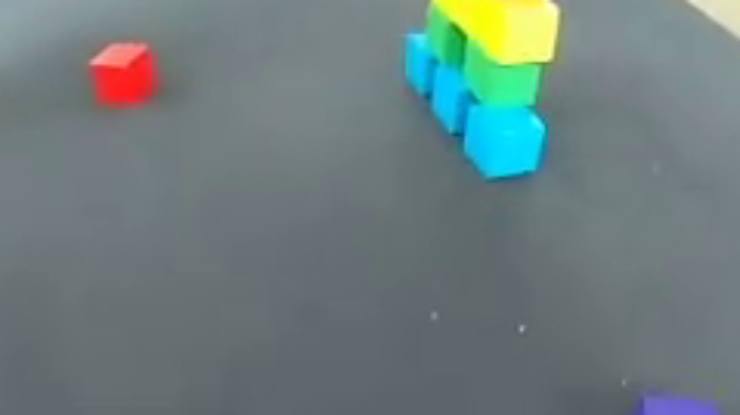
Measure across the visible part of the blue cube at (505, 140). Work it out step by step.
Actual size ≈ 4.0 cm
Opposite edges: (465, 140), (543, 140)
Apparent size = 543 - 465 = 78 px
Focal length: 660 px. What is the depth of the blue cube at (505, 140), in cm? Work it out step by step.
Depth = focal length * actual size / apparent size = 660 * 4.0 / 78 = 33.8 cm
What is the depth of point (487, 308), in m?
0.271
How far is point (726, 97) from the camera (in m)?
0.393
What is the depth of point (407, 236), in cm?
30.3
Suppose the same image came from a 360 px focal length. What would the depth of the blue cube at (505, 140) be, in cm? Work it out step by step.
Depth = focal length * actual size / apparent size = 360 * 4.0 / 78 = 18.5 cm
